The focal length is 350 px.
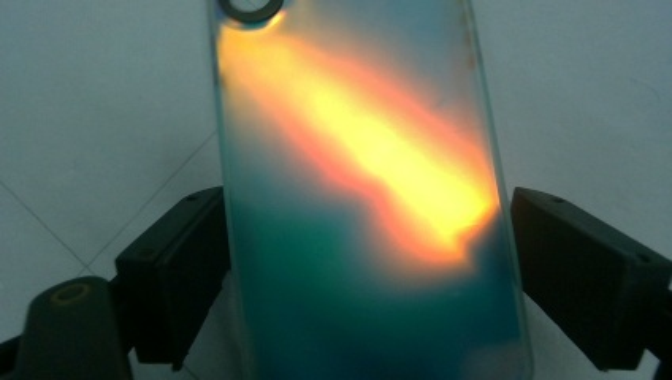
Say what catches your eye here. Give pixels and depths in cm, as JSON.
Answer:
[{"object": "glossy iridescent teal-orange phone case", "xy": [365, 206], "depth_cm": 8.4}]

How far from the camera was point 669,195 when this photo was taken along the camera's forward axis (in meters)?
0.10

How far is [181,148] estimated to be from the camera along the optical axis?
0.10m

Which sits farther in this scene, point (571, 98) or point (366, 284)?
point (571, 98)

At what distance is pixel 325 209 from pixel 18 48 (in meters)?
0.11

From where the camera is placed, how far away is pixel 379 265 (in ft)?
0.27

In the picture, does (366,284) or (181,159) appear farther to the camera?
(181,159)

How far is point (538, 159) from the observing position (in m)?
0.10

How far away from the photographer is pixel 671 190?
0.10m

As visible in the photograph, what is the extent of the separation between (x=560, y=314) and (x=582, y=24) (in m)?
0.09

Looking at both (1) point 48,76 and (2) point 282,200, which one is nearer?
(2) point 282,200

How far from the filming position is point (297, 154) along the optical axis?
0.277 feet

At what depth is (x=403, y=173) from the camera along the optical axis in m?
0.09

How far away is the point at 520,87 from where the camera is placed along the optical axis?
0.10 metres

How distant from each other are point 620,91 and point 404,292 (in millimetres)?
90

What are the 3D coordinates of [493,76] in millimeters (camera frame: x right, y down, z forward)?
(45, -32, 97)

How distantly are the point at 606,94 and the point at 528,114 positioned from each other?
0.080 feet

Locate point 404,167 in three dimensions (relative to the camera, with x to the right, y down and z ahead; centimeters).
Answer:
(1.7, -0.6, 8.6)
